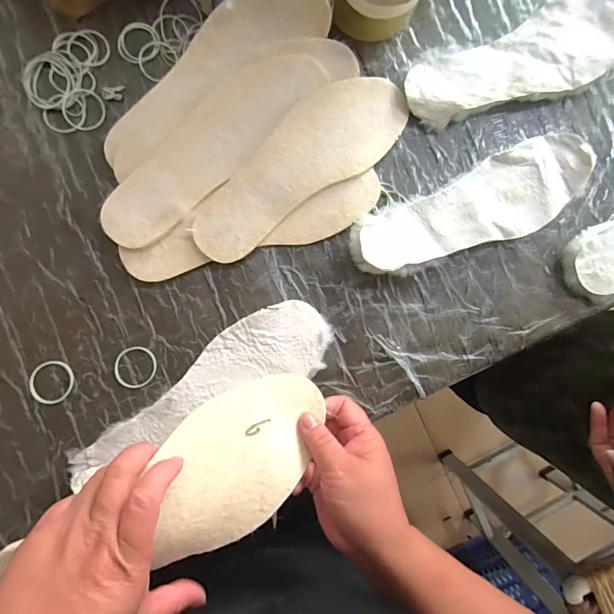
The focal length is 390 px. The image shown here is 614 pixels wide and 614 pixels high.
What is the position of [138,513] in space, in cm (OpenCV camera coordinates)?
(-10.4, 12.7, 25.0)

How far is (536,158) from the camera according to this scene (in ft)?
1.338

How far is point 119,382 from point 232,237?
0.189 meters

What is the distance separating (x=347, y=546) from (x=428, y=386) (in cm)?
18.7

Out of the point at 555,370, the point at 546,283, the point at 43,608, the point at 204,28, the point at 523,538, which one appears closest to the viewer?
the point at 43,608

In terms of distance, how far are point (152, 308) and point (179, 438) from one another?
6.24 inches

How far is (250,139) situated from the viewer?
39.4 cm

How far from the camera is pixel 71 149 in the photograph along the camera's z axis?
0.404m

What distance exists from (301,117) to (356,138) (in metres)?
0.062

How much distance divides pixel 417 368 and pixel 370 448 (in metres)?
0.138

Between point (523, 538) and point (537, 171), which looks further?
point (523, 538)

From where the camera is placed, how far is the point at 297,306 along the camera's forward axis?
0.400 meters

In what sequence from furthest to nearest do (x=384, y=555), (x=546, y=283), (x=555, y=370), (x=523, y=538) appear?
(x=523, y=538), (x=555, y=370), (x=546, y=283), (x=384, y=555)

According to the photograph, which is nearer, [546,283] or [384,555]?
[384,555]

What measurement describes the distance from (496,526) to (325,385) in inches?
38.50

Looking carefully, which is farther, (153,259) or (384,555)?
(153,259)

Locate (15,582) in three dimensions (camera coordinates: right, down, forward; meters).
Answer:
(-0.168, 0.158, 0.238)

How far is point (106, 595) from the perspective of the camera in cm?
23.7

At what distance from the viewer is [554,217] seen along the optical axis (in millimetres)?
407

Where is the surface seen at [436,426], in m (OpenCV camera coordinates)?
(0.457, 0.416, 1.367)

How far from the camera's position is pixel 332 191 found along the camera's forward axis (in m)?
0.407

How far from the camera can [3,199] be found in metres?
0.403

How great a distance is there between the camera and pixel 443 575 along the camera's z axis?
0.280 metres
